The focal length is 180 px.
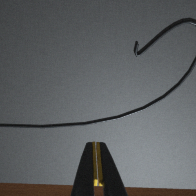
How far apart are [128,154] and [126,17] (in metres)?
0.240

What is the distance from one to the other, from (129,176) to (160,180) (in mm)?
69

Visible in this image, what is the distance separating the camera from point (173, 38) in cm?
25.6

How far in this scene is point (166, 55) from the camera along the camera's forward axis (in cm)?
26.6

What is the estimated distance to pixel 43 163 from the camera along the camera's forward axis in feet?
1.124

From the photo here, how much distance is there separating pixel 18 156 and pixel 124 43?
0.894 ft

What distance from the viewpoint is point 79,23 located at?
0.773ft

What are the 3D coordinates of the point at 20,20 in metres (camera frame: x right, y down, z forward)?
(-0.100, -0.099, 0.227)

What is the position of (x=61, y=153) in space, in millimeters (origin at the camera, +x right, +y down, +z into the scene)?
(-68, 104, 335)

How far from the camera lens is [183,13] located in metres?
0.242

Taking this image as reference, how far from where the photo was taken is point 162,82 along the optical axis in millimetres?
285

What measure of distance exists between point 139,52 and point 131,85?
52 mm

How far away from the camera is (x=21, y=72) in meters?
0.258

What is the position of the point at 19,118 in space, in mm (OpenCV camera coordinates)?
(-130, 34, 293)

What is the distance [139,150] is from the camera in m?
0.345

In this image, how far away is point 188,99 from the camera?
0.303m

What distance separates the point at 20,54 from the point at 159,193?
5.402 feet
